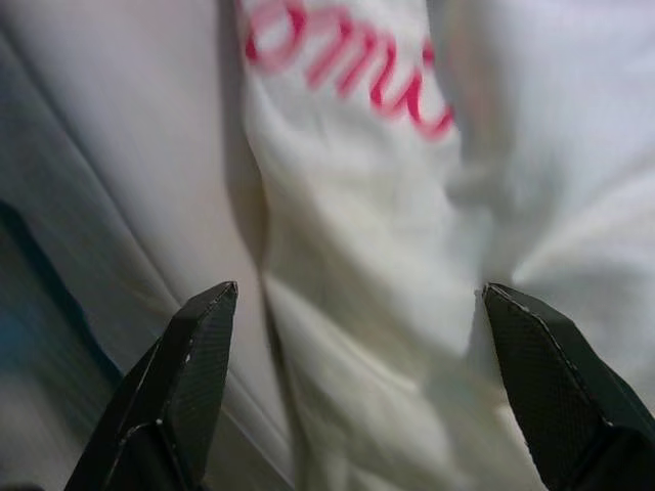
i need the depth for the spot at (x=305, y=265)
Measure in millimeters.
121mm
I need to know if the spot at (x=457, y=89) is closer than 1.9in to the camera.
No
